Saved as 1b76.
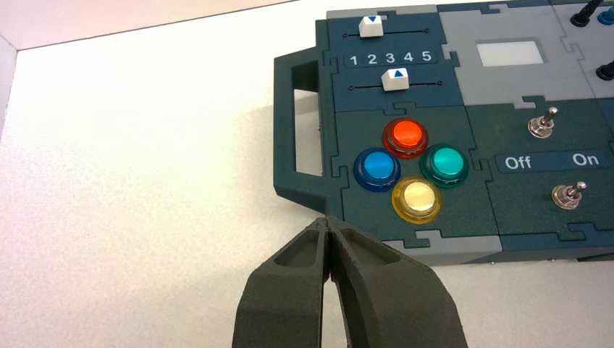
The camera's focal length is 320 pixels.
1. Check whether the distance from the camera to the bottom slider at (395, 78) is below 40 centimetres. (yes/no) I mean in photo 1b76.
Yes
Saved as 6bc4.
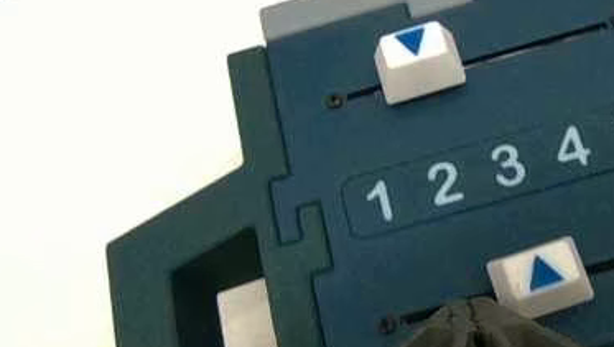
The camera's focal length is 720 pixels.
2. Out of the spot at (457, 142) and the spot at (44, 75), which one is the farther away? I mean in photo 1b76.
The spot at (44, 75)
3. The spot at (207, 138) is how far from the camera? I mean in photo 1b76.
Approx. 33.6 centimetres
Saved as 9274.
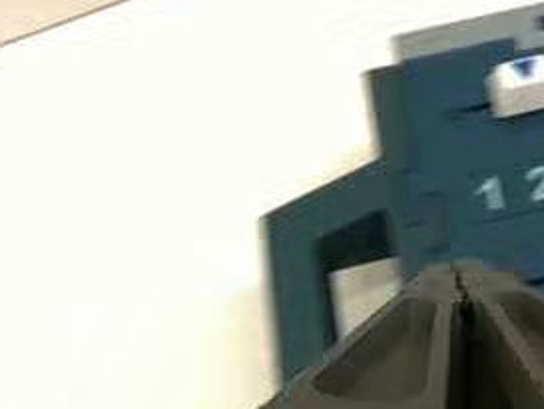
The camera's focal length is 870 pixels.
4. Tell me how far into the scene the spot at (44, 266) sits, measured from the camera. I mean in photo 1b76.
Approx. 29.0 centimetres
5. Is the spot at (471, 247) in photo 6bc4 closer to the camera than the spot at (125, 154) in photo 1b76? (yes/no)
Yes
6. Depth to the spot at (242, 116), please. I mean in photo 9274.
Approx. 37.2 centimetres
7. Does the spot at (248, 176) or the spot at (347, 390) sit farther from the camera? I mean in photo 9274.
The spot at (248, 176)
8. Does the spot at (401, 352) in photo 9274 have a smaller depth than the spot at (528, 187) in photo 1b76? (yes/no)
Yes
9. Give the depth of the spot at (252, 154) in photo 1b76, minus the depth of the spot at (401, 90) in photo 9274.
6.7 centimetres
